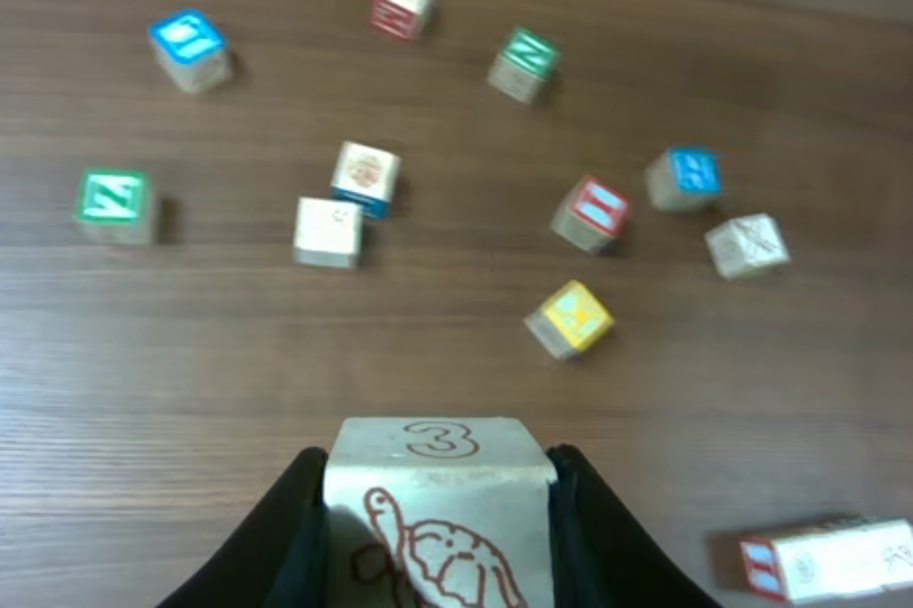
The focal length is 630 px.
**Find the distance between the yellow cube and the camera. [inches] Answer in a sentence.**
Its depth is about 13.9 in.

**Before I pick it up, is the yellow cube wider than 0.74 in?**
Yes.

